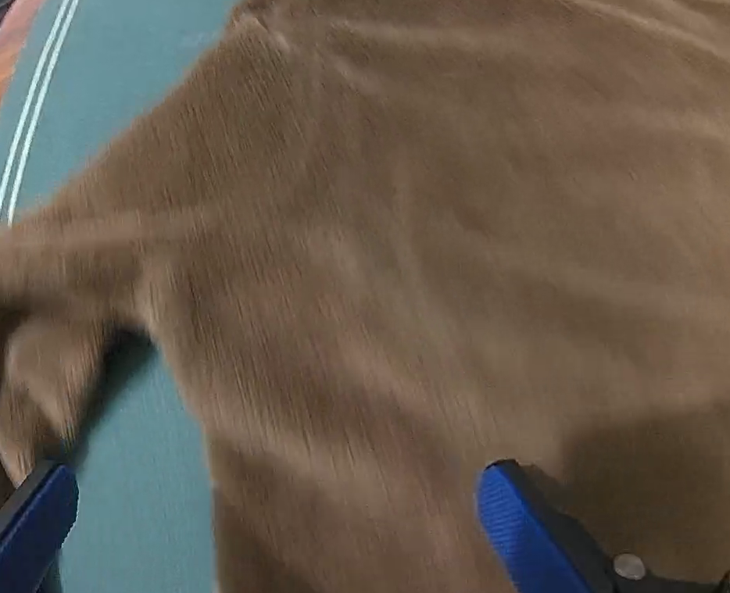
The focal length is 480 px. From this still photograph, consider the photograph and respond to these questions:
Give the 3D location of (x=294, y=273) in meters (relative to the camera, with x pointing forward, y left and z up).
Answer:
(0.147, 0.022, 0.007)

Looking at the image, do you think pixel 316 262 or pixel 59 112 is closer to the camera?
pixel 316 262

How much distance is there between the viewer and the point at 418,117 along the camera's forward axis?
0.537 ft

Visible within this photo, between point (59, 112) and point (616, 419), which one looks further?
point (59, 112)

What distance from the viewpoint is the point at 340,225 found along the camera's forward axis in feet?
0.498

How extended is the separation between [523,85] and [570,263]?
7.6 cm

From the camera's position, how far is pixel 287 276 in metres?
0.146

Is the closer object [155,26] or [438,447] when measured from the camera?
[438,447]

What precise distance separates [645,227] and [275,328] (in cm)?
12.8

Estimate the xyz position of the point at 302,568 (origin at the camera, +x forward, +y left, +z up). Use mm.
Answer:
(119, 15, -76)

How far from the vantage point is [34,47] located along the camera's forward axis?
26.3 cm

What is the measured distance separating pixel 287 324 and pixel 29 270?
0.290ft

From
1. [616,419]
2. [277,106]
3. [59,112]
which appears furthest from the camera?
[59,112]

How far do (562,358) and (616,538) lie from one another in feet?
0.185

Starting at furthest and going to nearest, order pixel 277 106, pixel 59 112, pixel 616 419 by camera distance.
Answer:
1. pixel 59 112
2. pixel 277 106
3. pixel 616 419

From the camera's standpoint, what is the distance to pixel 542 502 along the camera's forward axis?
89 millimetres

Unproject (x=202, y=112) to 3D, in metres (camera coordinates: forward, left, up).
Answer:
(0.159, 0.056, 0.068)

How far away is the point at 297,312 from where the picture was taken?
0.143 meters

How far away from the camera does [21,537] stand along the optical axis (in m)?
0.065

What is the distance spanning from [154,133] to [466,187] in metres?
0.110

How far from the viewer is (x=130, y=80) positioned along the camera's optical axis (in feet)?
0.728

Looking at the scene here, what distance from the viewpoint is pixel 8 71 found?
261 mm
